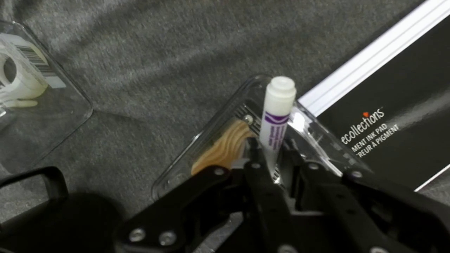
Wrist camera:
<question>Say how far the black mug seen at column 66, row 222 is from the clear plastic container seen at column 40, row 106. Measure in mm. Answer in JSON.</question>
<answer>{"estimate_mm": 105}</answer>
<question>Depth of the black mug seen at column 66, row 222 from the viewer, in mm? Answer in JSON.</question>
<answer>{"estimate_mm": 177}</answer>
